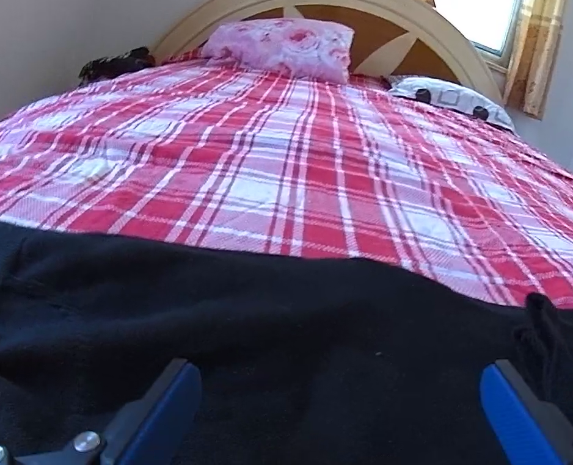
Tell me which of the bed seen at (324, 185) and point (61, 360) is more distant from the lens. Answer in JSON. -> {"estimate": "bed seen at (324, 185)"}
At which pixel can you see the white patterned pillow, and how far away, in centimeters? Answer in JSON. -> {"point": [447, 100], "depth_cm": 137.9}
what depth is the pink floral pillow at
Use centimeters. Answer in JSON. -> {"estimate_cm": 121.5}
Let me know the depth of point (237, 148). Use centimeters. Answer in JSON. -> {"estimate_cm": 41.4}
